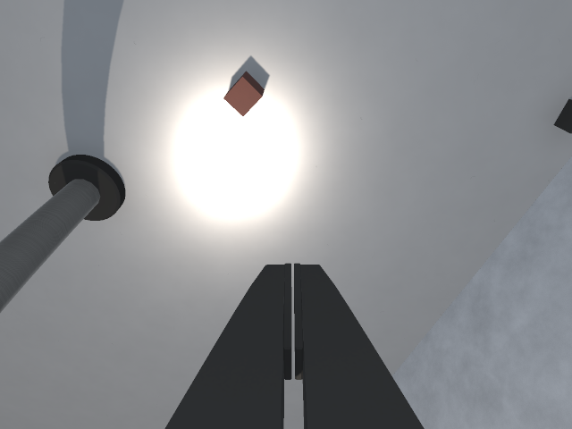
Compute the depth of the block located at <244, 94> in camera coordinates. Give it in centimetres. Roughly 36.6 centimetres
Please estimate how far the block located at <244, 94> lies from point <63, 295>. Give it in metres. Roughly 0.467 metres
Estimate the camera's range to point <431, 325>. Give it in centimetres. Roughly 59.9 centimetres
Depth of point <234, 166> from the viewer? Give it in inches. Roughly 17.6 inches
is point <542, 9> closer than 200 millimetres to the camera No
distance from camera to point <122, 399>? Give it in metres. Roughly 0.742 metres
